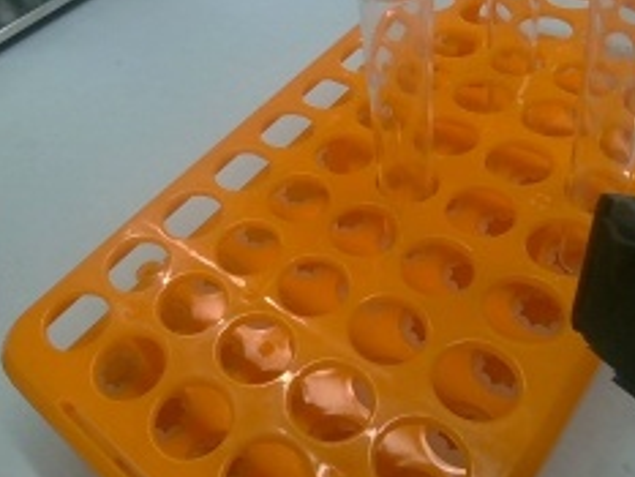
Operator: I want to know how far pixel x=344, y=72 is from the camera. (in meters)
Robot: About 0.211m.
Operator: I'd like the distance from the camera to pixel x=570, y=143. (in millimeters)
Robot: About 180mm.
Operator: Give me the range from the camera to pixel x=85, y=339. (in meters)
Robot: About 0.152m.
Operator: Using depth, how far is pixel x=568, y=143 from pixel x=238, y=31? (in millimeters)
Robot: About 209mm.
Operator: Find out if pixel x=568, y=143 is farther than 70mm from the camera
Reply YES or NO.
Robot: YES.
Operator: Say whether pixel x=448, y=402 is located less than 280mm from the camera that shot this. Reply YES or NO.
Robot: YES.
